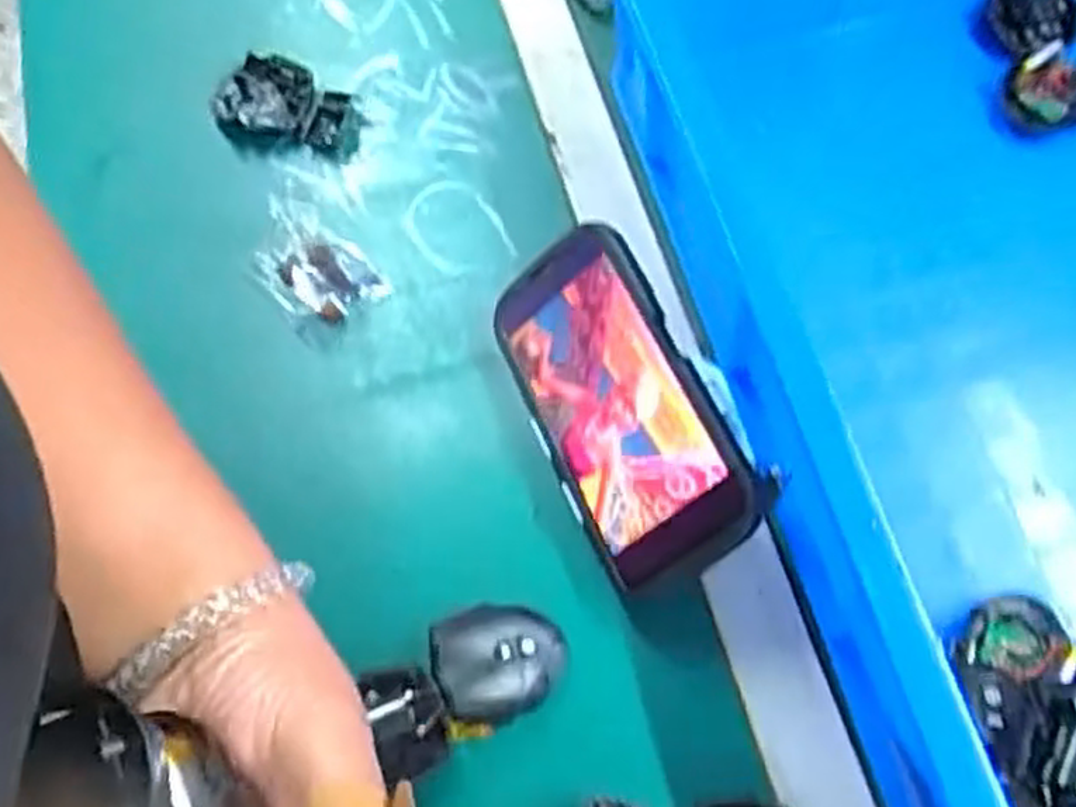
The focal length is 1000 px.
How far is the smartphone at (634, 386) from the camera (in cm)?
46.7
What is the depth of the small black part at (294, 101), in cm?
59.4
